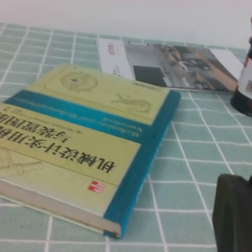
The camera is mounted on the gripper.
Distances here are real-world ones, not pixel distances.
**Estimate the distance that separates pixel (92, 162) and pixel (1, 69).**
32.3 cm

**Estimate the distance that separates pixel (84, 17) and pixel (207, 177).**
55.3 cm

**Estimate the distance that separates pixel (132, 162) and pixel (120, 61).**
35.8 cm

